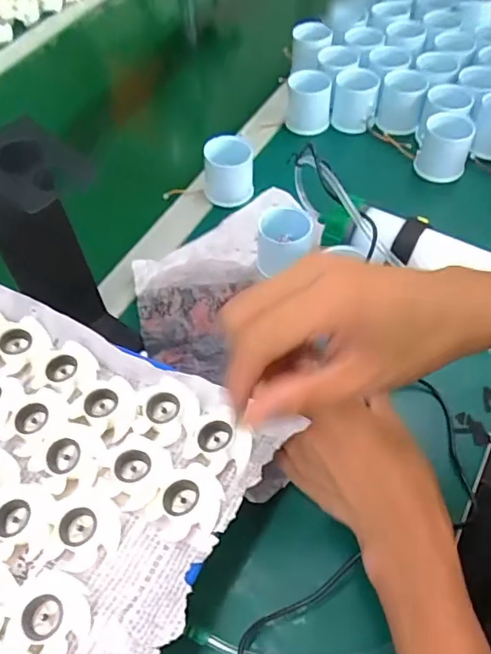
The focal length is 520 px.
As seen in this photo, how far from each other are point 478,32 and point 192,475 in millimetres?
682

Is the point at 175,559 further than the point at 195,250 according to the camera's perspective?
No

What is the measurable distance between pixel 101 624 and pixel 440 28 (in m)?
0.768

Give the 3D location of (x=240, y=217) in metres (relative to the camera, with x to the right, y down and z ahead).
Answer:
(-0.005, -0.117, 0.575)

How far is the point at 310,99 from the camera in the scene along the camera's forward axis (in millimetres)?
639

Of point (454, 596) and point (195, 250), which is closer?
point (454, 596)

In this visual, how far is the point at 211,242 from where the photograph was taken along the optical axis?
549 mm

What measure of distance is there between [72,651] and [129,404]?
14.5cm

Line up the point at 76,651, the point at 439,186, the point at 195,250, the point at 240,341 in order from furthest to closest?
1. the point at 439,186
2. the point at 195,250
3. the point at 76,651
4. the point at 240,341

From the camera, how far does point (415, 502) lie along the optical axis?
0.294 meters

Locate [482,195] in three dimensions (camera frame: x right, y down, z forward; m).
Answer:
(0.265, -0.145, 0.598)

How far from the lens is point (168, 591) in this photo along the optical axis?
0.268 m

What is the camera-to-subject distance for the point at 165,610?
0.261 m

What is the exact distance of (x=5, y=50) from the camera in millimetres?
862

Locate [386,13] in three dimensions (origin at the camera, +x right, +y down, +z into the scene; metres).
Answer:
(0.189, -0.418, 0.741)

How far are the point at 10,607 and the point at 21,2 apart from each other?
3.186ft

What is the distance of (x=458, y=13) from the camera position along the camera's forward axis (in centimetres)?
72.3

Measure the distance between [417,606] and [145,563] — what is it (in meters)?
0.156

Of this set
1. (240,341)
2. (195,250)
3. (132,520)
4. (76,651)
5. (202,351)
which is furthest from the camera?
(195,250)

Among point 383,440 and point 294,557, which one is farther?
point 294,557

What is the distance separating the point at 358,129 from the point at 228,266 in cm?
27.5

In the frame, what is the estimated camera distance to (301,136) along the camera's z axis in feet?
2.193

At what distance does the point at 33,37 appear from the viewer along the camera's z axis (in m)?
0.892
